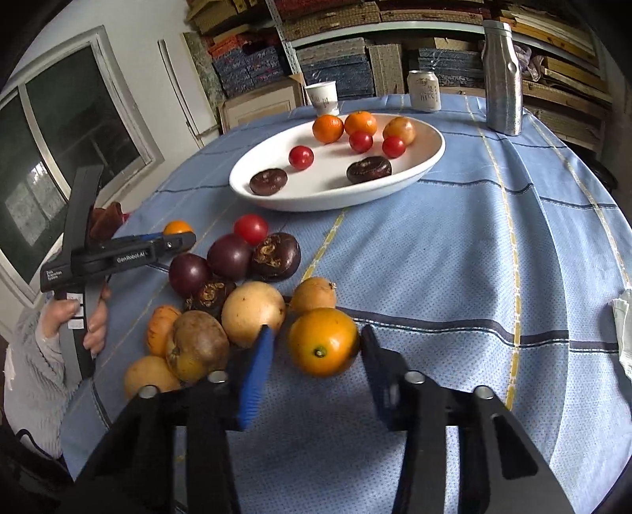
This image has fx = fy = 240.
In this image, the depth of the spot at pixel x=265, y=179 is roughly 242 mm.
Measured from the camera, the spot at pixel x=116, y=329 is 199 mm away.
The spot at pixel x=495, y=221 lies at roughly 161 mm from the camera.
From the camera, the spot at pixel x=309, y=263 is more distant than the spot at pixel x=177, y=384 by 64 mm.
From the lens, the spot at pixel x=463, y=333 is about 117 mm away.
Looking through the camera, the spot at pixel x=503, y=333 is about 106 mm away.
